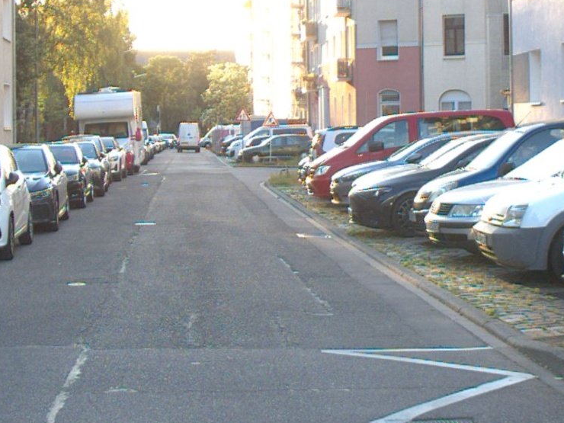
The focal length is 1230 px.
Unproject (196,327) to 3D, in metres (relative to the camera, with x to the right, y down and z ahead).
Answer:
(-0.73, 0.94, 10.69)

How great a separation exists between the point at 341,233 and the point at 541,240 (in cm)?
829

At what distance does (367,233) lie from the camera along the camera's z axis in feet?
65.4

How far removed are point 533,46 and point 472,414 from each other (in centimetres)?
2636

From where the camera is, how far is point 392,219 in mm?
19060

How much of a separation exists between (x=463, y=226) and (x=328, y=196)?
40.3ft

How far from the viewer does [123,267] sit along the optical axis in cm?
1543

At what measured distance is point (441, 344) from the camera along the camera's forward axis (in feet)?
32.6

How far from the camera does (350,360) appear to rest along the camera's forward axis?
905cm

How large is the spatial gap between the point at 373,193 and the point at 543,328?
9363 mm

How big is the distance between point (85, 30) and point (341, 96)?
19.0m

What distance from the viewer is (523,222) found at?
12636 mm

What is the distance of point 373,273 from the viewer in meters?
14.8

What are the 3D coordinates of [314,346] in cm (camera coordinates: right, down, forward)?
(26, 100, 972)

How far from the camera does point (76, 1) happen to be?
60544mm

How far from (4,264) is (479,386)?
938 cm

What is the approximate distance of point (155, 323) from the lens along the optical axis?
10837 mm

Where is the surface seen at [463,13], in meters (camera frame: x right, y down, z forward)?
(9.46, -9.82, 63.24)
